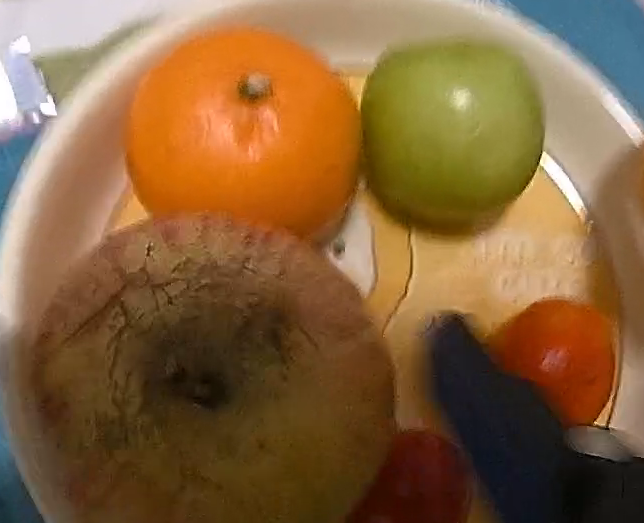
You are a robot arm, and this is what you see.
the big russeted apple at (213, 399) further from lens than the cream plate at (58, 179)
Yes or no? no
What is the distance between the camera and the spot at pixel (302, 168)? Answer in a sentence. The spot at pixel (302, 168) sits 14.0cm from the camera.
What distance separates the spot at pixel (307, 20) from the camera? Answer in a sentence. The distance from the camera to the spot at pixel (307, 20) is 18.0cm.
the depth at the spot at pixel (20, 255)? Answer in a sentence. The photo places the spot at pixel (20, 255) at a depth of 13.3cm.
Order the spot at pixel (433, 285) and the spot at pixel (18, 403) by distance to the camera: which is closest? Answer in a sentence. Comparing the spot at pixel (433, 285) with the spot at pixel (18, 403), the nearer to the camera is the spot at pixel (18, 403).
